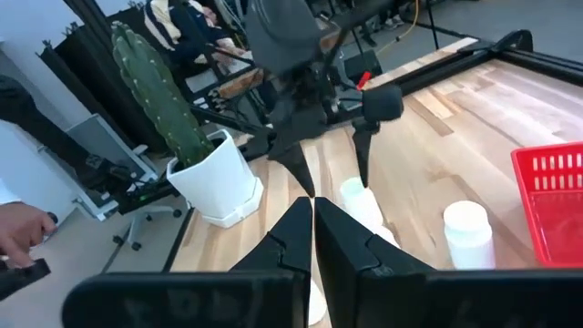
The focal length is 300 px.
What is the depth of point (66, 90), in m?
3.672
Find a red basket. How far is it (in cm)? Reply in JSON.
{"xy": [547, 164], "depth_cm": 31.3}
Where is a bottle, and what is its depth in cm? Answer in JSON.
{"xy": [468, 229], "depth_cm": 26.4}
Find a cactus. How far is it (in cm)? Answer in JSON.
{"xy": [147, 76], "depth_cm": 43.8}
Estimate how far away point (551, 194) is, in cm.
32.5
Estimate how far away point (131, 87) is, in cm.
44.8
